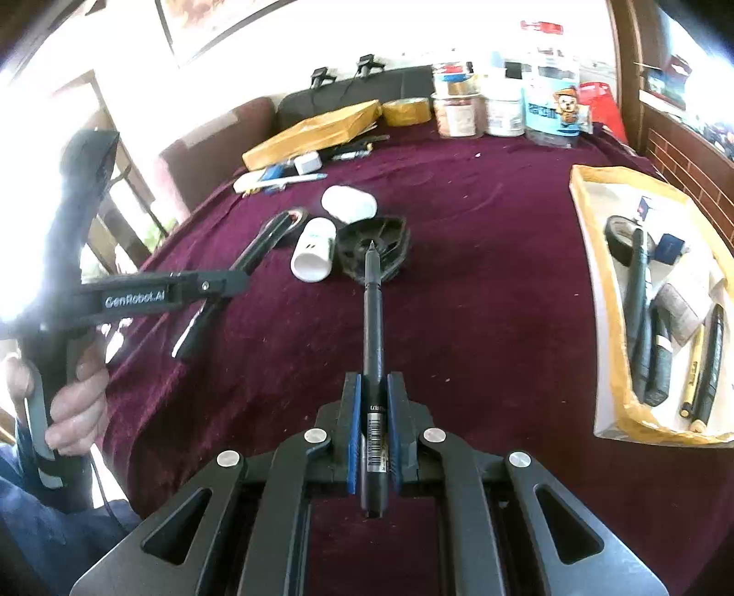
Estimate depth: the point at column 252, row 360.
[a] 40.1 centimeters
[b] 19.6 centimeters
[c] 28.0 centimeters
b
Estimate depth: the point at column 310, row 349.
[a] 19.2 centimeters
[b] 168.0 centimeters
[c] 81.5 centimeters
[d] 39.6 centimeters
a
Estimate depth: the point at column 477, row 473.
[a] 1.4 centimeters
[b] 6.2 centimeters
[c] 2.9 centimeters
b
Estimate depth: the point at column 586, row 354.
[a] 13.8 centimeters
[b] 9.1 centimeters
a
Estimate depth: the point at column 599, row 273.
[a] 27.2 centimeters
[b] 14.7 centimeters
b
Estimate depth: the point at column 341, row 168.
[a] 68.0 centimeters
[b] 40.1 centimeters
b
